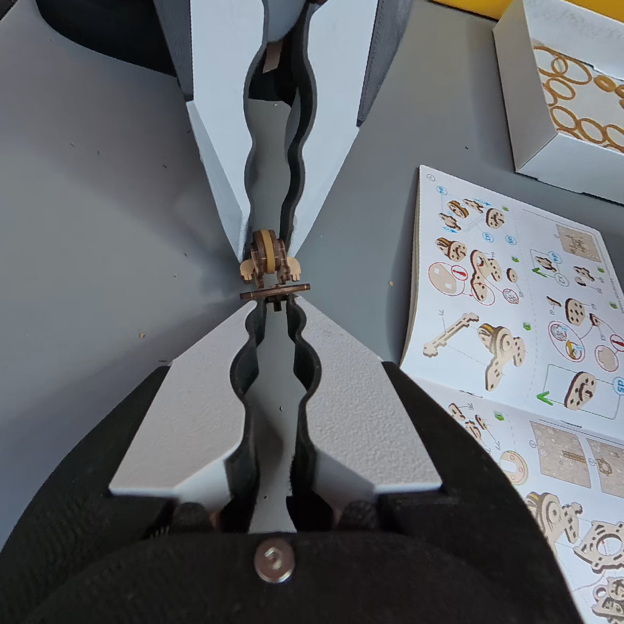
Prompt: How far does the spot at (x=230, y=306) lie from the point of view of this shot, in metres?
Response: 0.163 m.

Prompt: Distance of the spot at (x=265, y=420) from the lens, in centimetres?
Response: 14.5 cm.

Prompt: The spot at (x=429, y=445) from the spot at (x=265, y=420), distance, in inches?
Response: 3.5 in.

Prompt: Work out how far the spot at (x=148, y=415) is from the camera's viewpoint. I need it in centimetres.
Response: 7.4 cm.

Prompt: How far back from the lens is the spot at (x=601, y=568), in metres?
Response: 0.158 m.

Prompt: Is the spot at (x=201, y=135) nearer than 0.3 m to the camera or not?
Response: Yes.

